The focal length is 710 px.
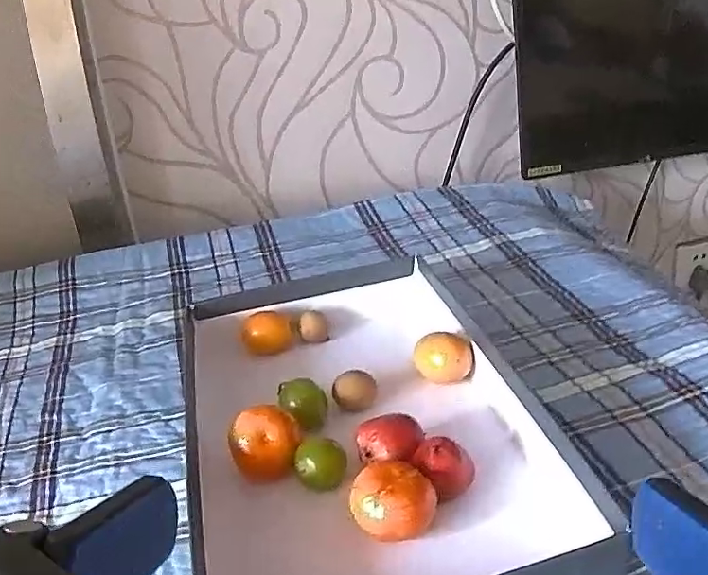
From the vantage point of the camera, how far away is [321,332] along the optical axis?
19.50 inches

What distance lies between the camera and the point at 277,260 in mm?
641

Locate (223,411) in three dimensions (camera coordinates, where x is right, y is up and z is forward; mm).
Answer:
(-81, -76, 430)

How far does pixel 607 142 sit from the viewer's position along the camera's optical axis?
80.0 cm

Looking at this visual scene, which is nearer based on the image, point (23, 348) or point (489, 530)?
point (489, 530)

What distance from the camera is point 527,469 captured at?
1.146 ft

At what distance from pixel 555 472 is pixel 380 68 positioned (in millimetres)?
583

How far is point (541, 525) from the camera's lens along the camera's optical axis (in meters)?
0.314

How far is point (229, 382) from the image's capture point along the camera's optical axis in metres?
0.462

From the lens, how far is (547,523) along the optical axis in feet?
1.029

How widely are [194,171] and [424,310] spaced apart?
40.5 centimetres

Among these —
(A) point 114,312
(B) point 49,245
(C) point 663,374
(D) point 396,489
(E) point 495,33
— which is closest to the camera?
(D) point 396,489

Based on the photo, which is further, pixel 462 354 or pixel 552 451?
pixel 462 354

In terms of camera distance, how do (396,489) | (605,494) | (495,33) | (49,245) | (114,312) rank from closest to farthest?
(605,494) < (396,489) < (114,312) < (49,245) < (495,33)

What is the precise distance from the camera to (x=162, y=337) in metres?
0.548

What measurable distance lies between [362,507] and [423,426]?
9.5cm

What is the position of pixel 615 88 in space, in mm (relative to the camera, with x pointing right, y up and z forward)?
(303, 237, 770)

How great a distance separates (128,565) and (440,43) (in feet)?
2.529

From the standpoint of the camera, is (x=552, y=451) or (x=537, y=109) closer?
(x=552, y=451)

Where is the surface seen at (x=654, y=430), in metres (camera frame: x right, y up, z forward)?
(0.166, -0.079, 0.362)

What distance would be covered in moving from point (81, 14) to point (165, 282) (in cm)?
30.7

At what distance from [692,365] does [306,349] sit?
0.261m

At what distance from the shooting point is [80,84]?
2.194 feet
